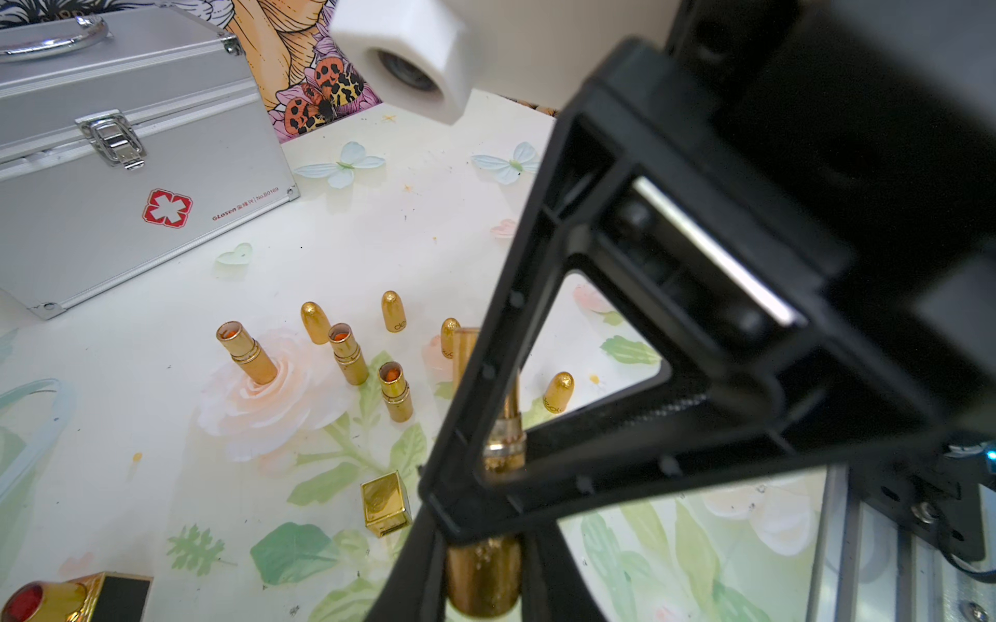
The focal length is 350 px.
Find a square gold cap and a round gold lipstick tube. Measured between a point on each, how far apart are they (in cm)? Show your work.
Square gold cap: at (385, 497), depth: about 21.1 cm
Round gold lipstick tube: at (347, 351), depth: about 26.3 cm
Difference in the image plane: about 8.8 cm
Depth difference = 26.3 - 21.1 = 5.2 cm
Straight-line distance = sqrt(difference in the image plane^2 + depth difference^2) = sqrt(8.8^2 + 5.2^2) = 10.2 cm
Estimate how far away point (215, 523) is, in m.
0.232
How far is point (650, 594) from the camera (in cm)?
21.8
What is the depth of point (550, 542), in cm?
7.0
